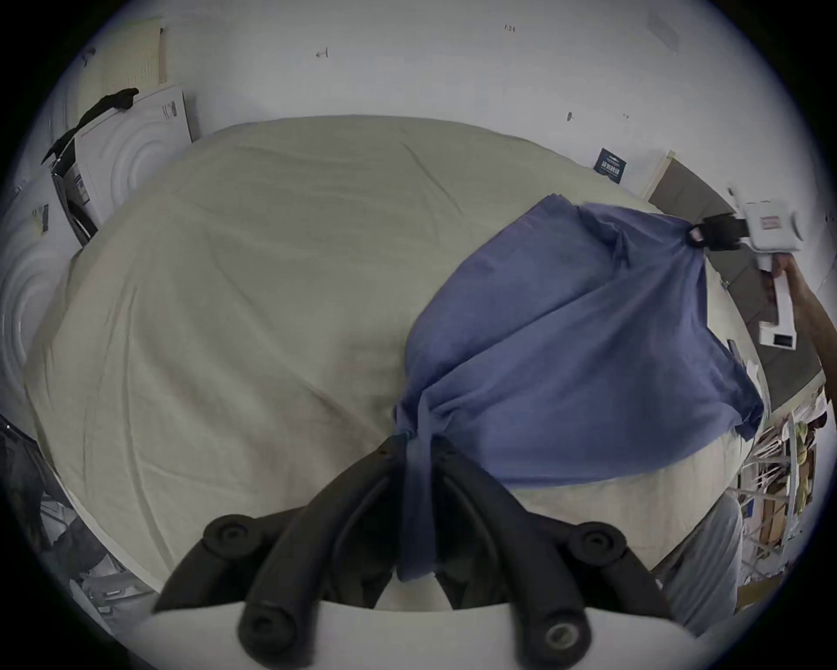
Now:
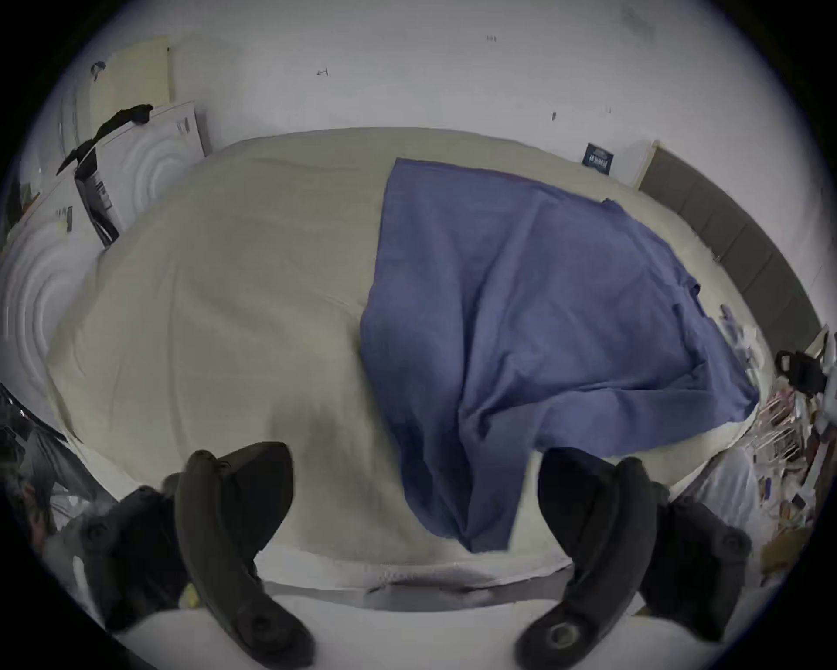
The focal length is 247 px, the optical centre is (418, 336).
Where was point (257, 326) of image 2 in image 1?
[217, 412]
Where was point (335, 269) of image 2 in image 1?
[314, 329]
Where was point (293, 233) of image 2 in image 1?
[262, 260]
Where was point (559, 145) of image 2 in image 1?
[571, 148]
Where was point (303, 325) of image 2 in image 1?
[273, 419]
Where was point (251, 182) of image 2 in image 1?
[227, 178]
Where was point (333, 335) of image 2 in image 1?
[314, 440]
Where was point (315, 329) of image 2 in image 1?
[290, 429]
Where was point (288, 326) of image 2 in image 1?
[255, 418]
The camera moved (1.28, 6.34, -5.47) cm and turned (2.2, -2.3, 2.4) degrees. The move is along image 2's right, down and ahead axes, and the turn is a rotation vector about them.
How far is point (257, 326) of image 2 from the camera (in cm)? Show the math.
In image 1: (217, 412)
Lens distortion: too large to triangulate
Depth ≈ 17.1 cm
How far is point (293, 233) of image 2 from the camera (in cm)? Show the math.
In image 1: (262, 260)
Lens distortion: too large to triangulate
Depth ≈ 23.7 cm
